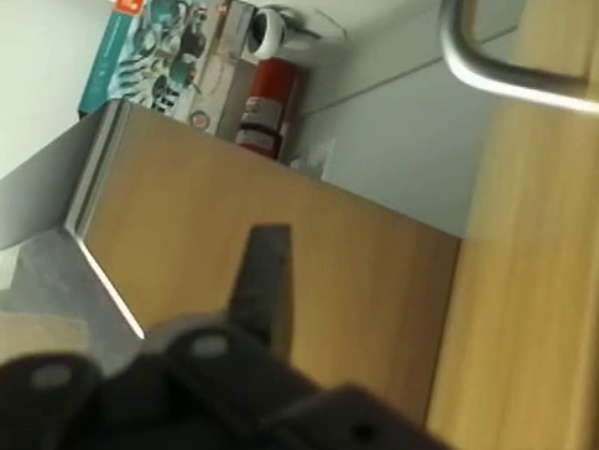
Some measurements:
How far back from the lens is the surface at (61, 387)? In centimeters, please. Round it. It's about 11 cm away.
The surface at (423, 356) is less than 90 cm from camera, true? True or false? True
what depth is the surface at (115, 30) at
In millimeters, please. That's 1609 mm.
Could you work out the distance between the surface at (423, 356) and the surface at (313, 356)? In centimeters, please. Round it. ~8 cm
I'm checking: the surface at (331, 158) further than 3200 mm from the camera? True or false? False
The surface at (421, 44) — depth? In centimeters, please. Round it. I'd say 148 cm.
